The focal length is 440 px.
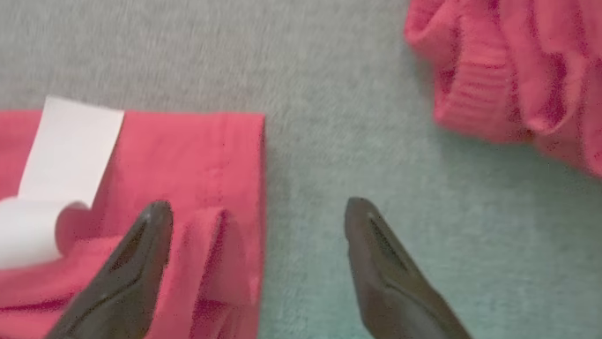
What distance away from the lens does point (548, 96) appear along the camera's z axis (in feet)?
0.418

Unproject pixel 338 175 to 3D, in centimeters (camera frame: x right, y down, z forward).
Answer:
(1.2, 0.2, 15.0)

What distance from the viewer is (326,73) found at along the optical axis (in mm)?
165

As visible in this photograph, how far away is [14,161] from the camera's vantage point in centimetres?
12.9

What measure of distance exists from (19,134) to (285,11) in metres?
0.109

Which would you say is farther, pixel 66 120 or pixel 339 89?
pixel 339 89

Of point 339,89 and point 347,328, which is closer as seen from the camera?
point 347,328

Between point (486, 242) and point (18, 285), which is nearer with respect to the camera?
point (18, 285)

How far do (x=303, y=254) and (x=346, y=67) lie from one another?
0.239 feet

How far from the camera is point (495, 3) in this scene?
13.9 centimetres

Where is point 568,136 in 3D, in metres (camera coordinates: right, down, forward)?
(0.073, -0.009, 0.126)

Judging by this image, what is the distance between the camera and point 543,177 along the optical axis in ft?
0.510

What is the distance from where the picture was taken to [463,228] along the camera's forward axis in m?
0.147

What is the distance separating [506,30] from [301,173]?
7.4 centimetres

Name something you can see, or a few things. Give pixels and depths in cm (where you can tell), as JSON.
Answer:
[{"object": "white label", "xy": [57, 178], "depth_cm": 12.6}, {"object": "hem", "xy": [216, 241]}]

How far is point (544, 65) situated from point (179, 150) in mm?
108

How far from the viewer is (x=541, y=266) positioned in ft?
0.475

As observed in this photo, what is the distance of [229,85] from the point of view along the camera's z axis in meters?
0.160
